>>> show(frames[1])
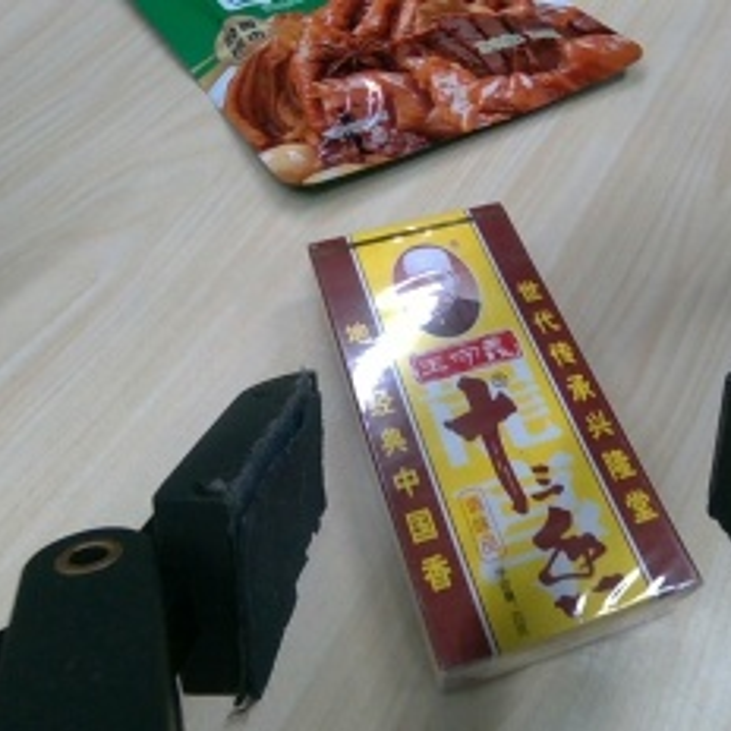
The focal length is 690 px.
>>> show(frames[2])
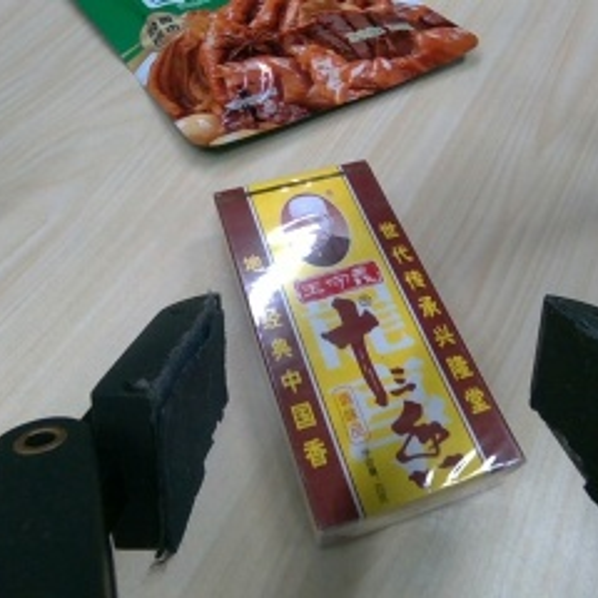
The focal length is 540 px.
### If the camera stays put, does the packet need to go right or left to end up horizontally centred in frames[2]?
left

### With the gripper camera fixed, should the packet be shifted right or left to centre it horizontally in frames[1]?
left

